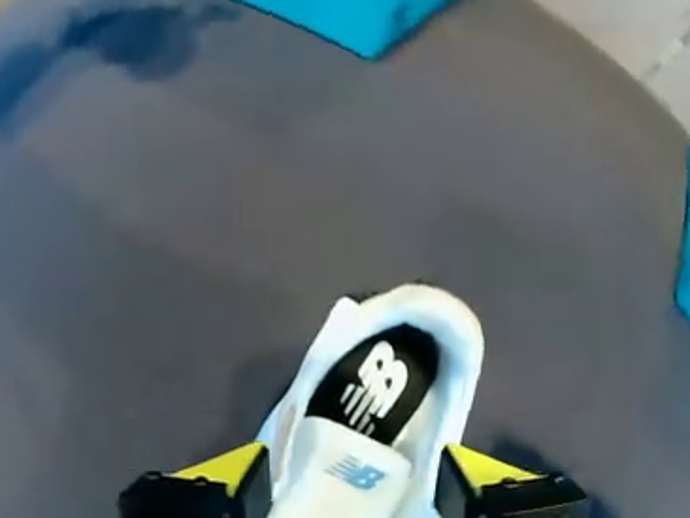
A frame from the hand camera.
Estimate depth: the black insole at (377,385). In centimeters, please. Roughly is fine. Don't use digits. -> nineteen centimetres
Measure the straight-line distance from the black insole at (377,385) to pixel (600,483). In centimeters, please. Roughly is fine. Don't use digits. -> twenty-six centimetres
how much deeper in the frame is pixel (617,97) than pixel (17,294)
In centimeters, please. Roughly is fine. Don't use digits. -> seventeen centimetres
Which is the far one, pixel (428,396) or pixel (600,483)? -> pixel (600,483)
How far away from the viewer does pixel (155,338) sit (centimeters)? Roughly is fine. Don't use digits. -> twenty-five centimetres
